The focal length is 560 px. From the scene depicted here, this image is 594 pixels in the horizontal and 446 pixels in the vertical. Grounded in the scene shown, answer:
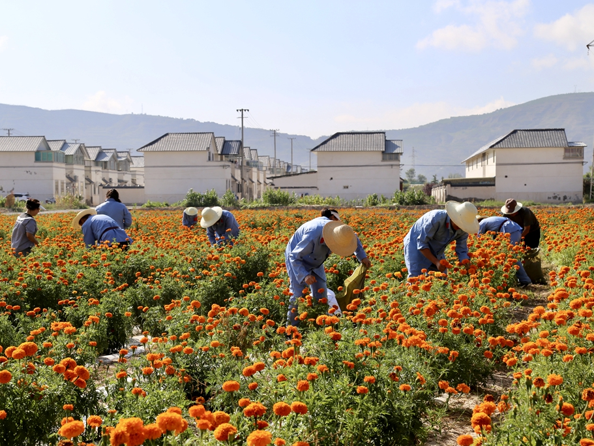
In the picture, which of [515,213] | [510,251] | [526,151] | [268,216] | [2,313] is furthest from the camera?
[526,151]

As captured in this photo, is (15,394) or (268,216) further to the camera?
(268,216)

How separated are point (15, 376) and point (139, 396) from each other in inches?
27.1

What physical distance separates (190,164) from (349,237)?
51.4 m

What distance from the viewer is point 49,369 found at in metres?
3.43

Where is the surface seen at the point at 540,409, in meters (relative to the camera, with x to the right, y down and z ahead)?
(1.23, 0.94, 2.82)

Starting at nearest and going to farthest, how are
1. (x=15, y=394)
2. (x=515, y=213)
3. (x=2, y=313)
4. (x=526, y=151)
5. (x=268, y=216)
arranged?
(x=15, y=394) < (x=2, y=313) < (x=515, y=213) < (x=268, y=216) < (x=526, y=151)

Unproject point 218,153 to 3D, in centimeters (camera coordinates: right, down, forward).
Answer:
(-815, -721, 5743)

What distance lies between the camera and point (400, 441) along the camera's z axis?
3.18 metres

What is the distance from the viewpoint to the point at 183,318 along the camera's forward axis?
15.9 feet

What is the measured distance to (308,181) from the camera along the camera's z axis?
6230cm

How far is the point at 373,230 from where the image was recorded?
11.7 meters

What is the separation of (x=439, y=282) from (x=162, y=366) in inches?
112

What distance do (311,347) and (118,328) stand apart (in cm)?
281

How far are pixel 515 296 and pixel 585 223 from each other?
9.47 m

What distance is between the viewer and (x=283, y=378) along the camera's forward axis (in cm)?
298

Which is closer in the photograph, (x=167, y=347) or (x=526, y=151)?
(x=167, y=347)

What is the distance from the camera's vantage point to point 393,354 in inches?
142

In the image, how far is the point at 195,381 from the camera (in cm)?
410

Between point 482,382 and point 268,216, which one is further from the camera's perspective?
point 268,216

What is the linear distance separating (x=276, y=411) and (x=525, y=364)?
2.13 m

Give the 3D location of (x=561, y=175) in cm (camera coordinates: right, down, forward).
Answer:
(2396, -432, 5083)

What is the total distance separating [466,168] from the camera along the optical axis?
7058 cm
